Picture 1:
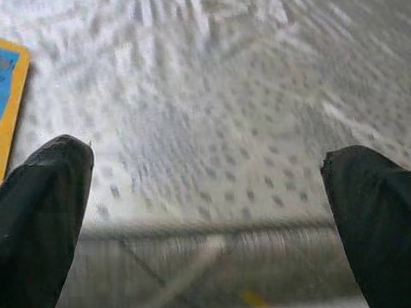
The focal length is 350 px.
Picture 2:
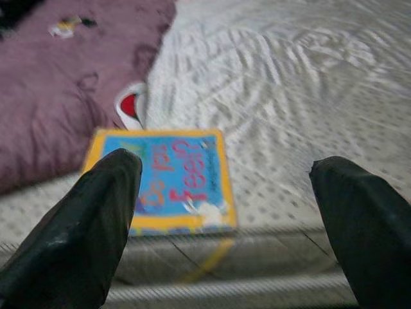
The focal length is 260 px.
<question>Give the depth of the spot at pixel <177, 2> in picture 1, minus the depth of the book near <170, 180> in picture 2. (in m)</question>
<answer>0.174</answer>
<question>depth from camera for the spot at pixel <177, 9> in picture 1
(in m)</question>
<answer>0.498</answer>
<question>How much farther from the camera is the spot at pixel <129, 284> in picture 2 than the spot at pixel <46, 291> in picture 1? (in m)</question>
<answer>0.242</answer>
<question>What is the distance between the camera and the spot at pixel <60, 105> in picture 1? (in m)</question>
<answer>0.297</answer>
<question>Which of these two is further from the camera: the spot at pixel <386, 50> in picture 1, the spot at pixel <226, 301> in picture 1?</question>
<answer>spot at pixel <386, 50> in picture 1</answer>
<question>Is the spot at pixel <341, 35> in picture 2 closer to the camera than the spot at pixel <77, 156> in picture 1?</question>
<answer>no</answer>
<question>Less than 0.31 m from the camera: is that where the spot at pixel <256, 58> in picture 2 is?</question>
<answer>no</answer>
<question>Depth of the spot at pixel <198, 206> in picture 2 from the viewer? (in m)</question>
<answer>0.316</answer>
